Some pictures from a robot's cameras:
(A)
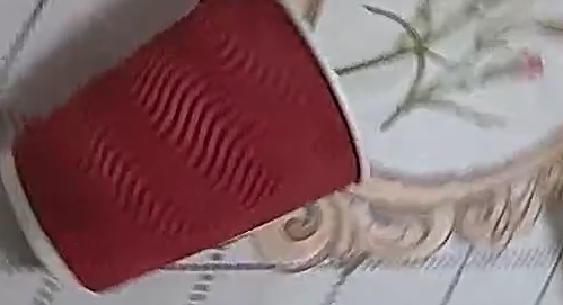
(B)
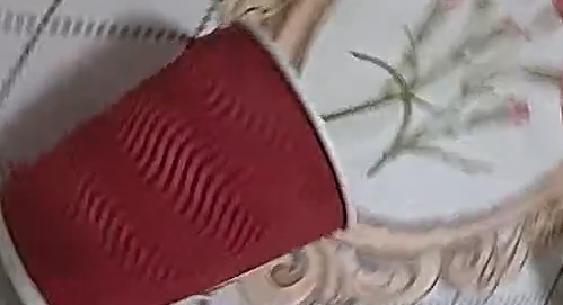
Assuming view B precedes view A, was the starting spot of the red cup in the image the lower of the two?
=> yes
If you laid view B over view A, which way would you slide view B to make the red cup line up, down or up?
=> up
